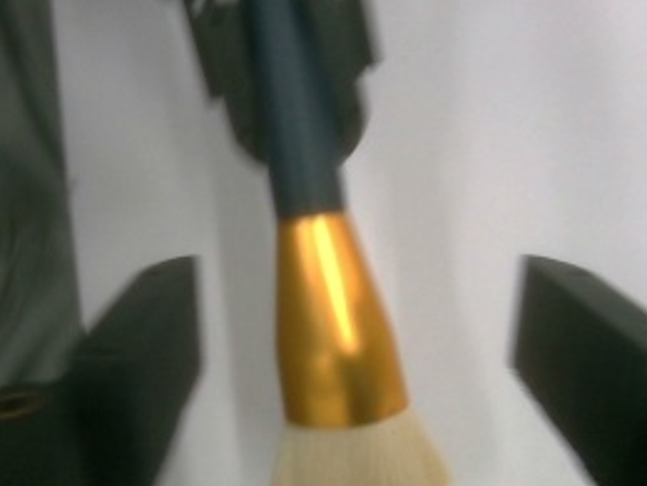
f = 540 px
**i need the depth for point [352, 213]
(in inches)**
7.7 inches.

**Which object lies further away from the lens, point [548, 365] or point [165, 90]?**
Point [165, 90].

**Of point [449, 43] and point [123, 454], which one is farther from the camera?**
Point [449, 43].

**Estimate the distance from the camera to point [170, 160]. (in inches)**
7.6 inches.

**Distance of point [80, 100] from the lens, in inches?**
7.6 inches.

